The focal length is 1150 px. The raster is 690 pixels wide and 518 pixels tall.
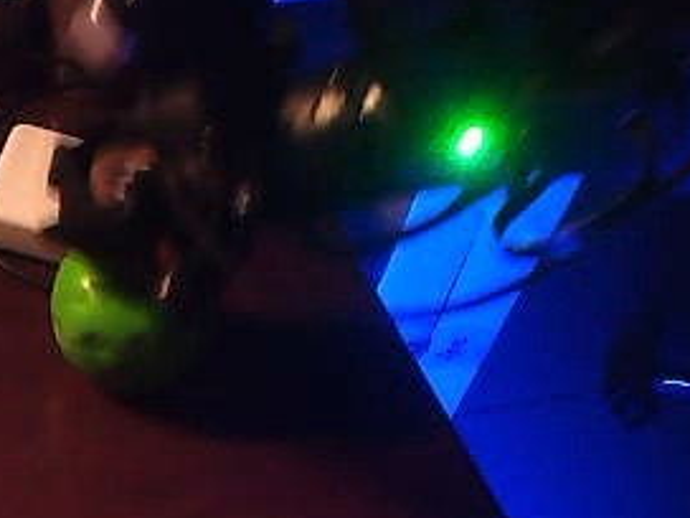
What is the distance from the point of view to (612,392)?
1.74 meters

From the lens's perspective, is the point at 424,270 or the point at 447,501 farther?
the point at 424,270

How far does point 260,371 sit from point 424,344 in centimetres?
28.4

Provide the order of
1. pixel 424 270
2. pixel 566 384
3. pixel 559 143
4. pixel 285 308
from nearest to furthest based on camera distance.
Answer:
1. pixel 559 143
2. pixel 285 308
3. pixel 424 270
4. pixel 566 384

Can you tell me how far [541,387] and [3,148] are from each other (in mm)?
1180

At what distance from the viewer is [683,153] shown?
0.41 metres

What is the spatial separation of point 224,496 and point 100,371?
8.5 centimetres

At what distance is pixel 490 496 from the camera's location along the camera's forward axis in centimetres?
58.3

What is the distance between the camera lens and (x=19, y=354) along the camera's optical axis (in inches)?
22.37

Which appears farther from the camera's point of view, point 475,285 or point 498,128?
point 475,285

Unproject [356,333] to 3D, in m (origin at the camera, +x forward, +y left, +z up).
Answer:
(0.641, -0.006, -0.042)

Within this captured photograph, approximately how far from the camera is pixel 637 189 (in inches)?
16.23

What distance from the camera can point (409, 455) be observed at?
1.931 feet

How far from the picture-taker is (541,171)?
1.395 ft

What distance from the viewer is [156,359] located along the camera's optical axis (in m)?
0.54

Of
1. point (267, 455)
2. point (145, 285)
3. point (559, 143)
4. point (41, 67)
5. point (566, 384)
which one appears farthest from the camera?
point (566, 384)

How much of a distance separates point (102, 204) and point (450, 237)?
35.7 centimetres

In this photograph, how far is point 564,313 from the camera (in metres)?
1.84

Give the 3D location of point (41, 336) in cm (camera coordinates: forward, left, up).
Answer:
(58.1, 15.6, -4.0)

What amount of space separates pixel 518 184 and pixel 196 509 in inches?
8.58

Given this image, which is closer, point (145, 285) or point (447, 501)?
point (145, 285)

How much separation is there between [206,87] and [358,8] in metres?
0.08

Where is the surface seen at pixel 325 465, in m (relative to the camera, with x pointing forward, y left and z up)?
(0.569, 0.009, -0.103)
